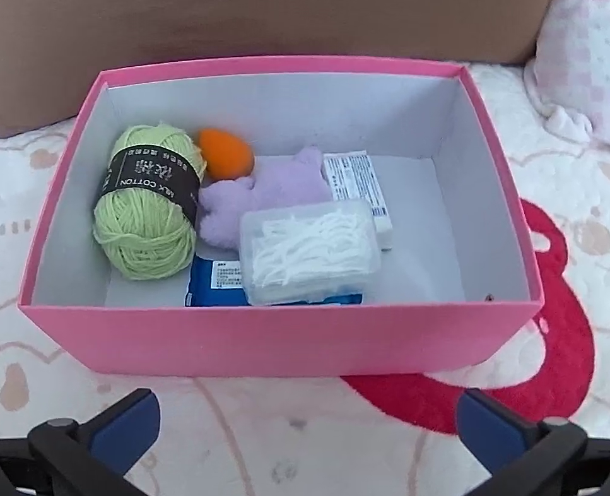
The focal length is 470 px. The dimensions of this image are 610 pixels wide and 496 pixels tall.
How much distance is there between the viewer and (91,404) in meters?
0.294

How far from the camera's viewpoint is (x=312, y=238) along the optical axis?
0.309 metres

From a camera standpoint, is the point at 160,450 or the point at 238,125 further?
the point at 238,125

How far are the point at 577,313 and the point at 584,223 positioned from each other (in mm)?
102

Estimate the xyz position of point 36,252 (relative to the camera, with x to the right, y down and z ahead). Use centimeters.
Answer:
(-15.6, 0.0, 24.3)

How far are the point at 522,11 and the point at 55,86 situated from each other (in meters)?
0.501

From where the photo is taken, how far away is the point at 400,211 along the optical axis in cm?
38.9

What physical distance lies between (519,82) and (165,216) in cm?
42.9

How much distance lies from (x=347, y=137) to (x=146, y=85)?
17.6 centimetres

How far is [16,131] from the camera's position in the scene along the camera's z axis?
434mm

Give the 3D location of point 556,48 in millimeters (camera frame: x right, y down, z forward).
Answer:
(275, -225, 434)

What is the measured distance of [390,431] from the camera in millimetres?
291

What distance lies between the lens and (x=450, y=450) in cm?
28.2

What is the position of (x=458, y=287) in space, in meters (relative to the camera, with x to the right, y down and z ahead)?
(0.120, 0.029, 0.352)

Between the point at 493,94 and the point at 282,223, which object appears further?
the point at 493,94

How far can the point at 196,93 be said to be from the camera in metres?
0.350

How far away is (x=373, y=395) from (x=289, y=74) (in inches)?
9.53

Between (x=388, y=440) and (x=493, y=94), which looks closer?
(x=388, y=440)

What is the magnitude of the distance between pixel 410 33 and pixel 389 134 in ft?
0.483

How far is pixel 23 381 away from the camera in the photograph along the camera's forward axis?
297 mm

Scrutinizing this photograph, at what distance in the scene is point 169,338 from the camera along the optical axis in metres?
0.254

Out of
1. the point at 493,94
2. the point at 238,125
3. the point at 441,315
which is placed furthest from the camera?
the point at 493,94

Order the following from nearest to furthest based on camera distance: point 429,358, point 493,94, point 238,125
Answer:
point 429,358 < point 238,125 < point 493,94
